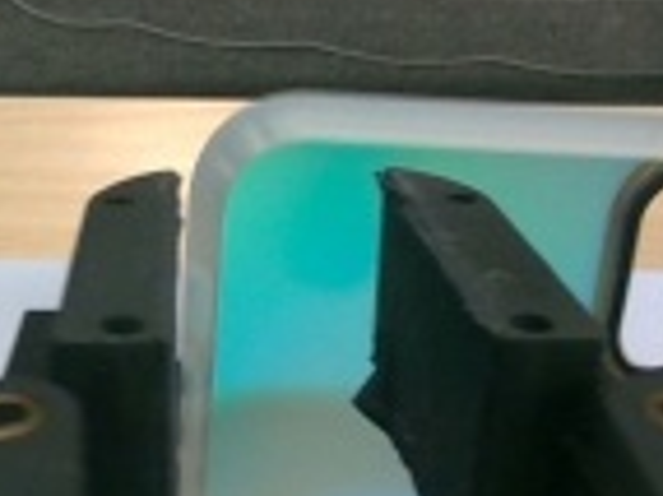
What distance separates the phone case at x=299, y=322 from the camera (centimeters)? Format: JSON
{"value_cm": 10.4}
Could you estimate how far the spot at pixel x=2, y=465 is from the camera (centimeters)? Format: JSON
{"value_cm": 6.5}
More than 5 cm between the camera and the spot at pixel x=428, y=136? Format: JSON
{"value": true}
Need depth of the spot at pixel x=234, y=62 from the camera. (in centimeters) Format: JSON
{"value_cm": 149.1}
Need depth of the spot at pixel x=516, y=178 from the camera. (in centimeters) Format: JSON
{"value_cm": 9.7}
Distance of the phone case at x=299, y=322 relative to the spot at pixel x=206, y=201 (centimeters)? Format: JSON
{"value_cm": 1.9}
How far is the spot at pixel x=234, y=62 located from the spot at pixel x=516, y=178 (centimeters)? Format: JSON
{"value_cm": 142.9}
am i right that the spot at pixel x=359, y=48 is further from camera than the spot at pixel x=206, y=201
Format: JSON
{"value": true}
